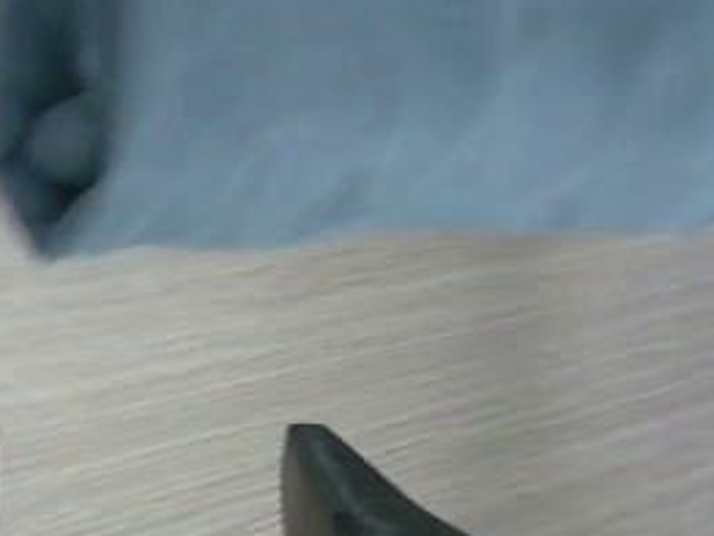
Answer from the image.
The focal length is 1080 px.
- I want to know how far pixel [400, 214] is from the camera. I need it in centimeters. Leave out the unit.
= 29.6
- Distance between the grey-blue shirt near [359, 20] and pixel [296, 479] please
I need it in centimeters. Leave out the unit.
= 15.9
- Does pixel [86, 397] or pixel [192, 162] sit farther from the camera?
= pixel [86, 397]
